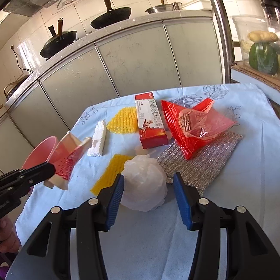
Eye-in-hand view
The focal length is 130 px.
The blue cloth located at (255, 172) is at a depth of 0.114 m.
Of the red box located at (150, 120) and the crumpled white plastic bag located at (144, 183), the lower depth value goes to the crumpled white plastic bag.
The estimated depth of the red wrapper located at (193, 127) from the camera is 0.146 m.
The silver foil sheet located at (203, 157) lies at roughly 0.155 m from the camera.
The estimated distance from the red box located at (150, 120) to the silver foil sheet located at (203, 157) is 0.104 m.
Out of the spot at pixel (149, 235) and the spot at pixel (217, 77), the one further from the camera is the spot at pixel (217, 77).
